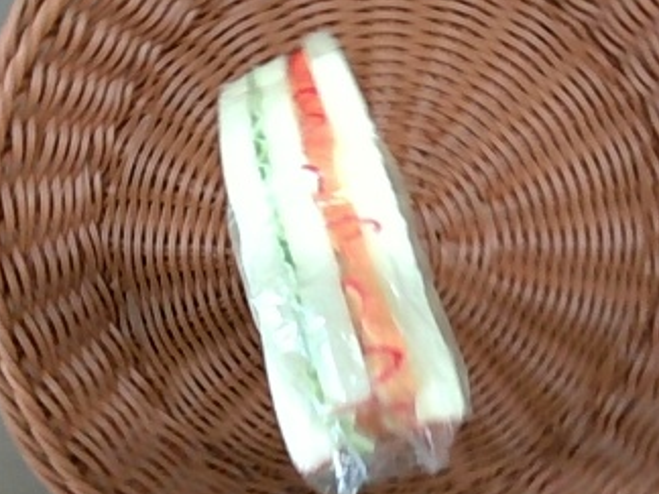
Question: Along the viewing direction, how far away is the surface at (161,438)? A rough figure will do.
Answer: 31 cm.

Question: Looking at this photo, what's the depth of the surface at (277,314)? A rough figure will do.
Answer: 21 cm.

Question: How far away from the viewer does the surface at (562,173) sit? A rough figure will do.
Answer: 30 cm.

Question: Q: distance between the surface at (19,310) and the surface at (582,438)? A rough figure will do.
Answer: 22 cm.

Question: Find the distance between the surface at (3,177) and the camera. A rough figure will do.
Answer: 27 cm.

